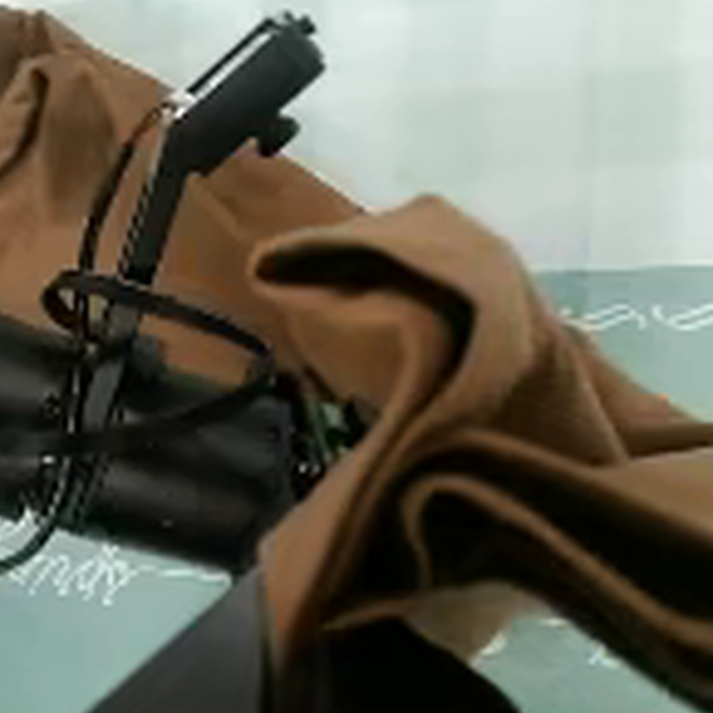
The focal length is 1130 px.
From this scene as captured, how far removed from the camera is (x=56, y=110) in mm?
559

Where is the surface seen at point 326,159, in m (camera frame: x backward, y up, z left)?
(-0.506, 0.088, 0.013)

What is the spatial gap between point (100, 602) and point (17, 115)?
252mm

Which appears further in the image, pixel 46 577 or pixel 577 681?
pixel 46 577

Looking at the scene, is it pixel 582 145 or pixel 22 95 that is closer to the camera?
pixel 582 145

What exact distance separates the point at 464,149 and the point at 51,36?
24.0cm

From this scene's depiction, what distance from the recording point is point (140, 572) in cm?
51.4

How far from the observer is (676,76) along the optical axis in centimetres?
44.1

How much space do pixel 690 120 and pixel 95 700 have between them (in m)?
0.358

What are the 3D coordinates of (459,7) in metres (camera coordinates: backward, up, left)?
(-0.489, 0.149, -0.044)

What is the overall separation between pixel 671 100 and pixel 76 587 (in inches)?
13.40

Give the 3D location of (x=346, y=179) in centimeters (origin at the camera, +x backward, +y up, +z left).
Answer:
(-49.9, 7.8, 0.5)

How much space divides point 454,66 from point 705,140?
11.2 cm

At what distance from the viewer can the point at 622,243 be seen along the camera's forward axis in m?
0.437

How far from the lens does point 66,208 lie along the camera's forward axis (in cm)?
56.2

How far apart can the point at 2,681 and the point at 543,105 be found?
1.215 feet

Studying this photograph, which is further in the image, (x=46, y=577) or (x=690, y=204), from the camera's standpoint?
(x=46, y=577)

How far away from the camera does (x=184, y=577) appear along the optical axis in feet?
1.645

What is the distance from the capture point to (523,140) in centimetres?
46.4

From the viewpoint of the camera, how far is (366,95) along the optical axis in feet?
1.648

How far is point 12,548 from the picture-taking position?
1.820ft
